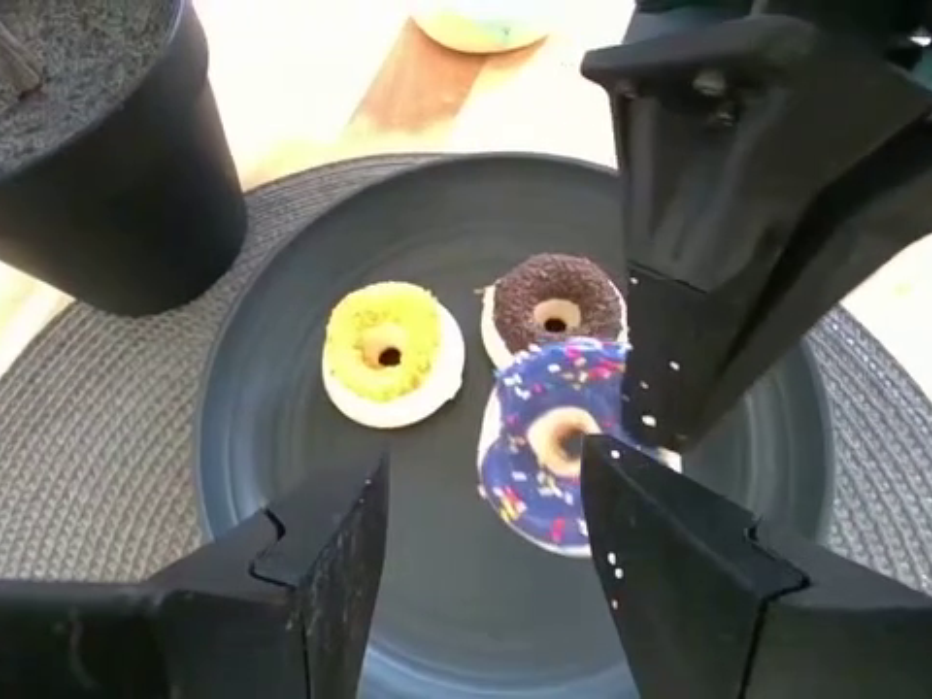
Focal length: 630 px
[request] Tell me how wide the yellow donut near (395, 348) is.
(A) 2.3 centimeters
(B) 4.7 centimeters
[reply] (B)
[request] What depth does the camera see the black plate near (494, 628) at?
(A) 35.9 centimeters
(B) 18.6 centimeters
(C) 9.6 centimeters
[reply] (B)
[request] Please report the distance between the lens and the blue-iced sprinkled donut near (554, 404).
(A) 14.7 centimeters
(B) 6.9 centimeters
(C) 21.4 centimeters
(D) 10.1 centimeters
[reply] (A)
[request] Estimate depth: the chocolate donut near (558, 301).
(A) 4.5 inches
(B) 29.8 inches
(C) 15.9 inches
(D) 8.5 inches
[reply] (D)
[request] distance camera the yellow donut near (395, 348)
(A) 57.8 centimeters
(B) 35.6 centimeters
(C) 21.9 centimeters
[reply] (C)
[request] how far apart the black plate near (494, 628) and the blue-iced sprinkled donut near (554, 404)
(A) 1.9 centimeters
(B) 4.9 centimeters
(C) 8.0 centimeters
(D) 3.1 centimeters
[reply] (C)
